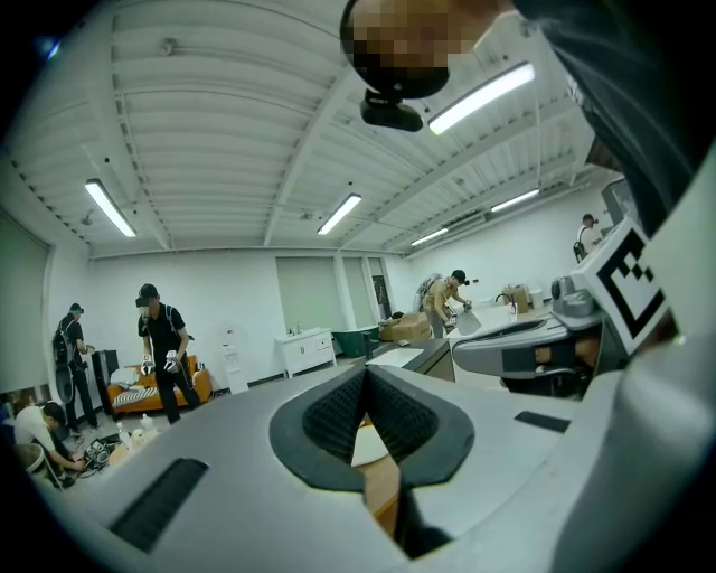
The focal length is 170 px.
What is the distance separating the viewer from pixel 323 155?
5.476ft

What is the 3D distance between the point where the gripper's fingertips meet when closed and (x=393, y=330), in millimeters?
4038

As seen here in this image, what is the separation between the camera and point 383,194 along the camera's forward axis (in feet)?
8.95

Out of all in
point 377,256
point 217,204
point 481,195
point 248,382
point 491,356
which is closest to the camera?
point 491,356

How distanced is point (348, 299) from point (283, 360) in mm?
2170

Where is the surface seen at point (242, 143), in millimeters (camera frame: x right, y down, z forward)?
(-1215, -1411, 1185)

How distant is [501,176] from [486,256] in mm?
2575

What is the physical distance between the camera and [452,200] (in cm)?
330.9

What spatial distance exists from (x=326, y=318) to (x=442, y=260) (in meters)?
4.19

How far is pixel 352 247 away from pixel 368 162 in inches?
108.52

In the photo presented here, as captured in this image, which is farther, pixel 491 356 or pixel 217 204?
pixel 217 204

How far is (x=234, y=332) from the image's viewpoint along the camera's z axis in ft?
8.25

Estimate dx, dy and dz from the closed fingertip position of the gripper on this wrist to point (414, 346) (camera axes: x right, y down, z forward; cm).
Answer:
(36.8, 40.5, 106.9)

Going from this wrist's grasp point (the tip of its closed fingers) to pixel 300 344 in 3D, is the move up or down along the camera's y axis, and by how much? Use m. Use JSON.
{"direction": "down", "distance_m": 1.046}

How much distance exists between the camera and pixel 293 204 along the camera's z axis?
7.854 feet

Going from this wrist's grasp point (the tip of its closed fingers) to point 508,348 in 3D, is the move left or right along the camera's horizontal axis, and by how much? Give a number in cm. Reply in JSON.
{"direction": "right", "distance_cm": 10.7}

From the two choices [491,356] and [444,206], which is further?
[444,206]

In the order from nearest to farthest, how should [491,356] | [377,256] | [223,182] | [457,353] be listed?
1. [491,356]
2. [457,353]
3. [223,182]
4. [377,256]

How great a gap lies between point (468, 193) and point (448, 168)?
1367 mm

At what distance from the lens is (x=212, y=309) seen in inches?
95.30

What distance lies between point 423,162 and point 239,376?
442.3cm

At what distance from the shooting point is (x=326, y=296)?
4110 millimetres

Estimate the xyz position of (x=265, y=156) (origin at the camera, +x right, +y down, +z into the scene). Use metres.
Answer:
(-1.070, -1.407, 1.442)

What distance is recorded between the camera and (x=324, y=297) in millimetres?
4076

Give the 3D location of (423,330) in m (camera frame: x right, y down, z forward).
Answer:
(1.399, 1.086, 3.754)

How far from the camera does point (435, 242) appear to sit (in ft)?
16.83

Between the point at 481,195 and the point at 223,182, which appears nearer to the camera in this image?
the point at 223,182
